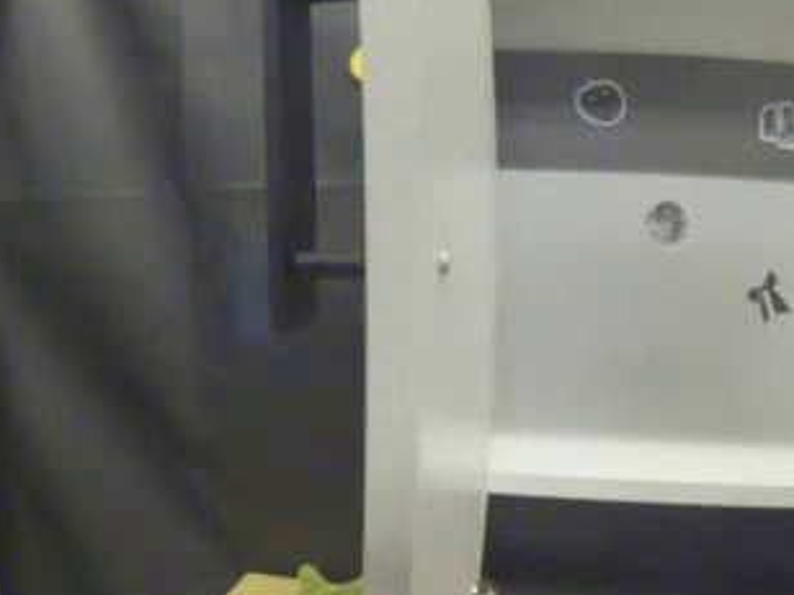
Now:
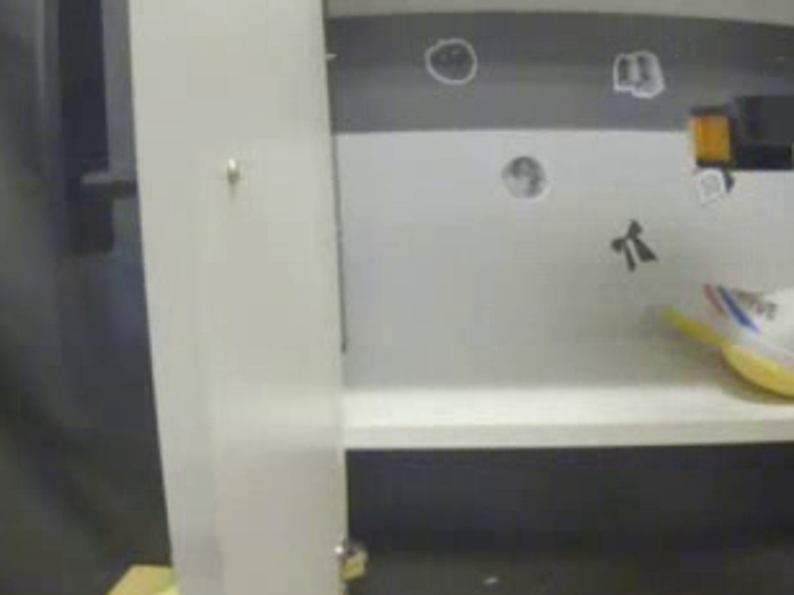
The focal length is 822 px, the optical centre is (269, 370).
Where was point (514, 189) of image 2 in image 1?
[656, 234]
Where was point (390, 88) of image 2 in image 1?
[541, 127]
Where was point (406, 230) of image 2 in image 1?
[550, 269]
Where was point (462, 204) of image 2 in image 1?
[606, 246]
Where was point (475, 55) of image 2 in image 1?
[624, 97]
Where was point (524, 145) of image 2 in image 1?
[669, 190]
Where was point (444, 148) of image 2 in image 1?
[591, 189]
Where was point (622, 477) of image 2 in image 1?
[739, 524]
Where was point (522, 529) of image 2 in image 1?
[638, 568]
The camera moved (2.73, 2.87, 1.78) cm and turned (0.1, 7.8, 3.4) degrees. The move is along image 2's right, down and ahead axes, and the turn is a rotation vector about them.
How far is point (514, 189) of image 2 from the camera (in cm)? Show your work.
Match in image 1: (656, 234)
Lens distortion: too large to triangulate
Estimated depth ≈ 71.4 cm
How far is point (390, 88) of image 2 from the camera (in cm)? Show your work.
Match in image 1: (541, 127)
Lens distortion: too large to triangulate
Estimated depth ≈ 73.8 cm
